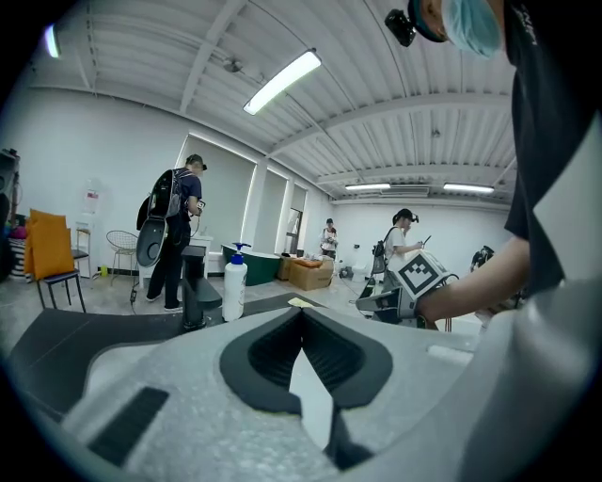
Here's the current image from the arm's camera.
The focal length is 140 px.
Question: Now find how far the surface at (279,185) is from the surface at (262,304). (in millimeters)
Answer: I get 3648 mm.

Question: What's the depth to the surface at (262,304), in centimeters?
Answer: 43.8 cm.

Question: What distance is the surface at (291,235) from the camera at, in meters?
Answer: It's about 4.387 m away.

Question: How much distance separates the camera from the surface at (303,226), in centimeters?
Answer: Somewhere near 448.6 cm.

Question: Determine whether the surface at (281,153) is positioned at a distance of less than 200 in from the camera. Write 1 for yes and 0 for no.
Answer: 1

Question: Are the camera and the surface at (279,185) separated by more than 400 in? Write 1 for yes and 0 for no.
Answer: 0

